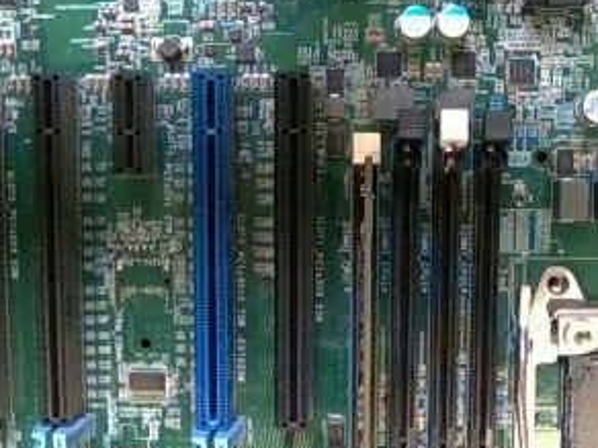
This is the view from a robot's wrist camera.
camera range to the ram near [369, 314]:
0.207m
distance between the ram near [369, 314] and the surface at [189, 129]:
0.067m
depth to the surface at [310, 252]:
0.207m
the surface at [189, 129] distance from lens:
0.210m
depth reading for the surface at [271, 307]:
0.212m
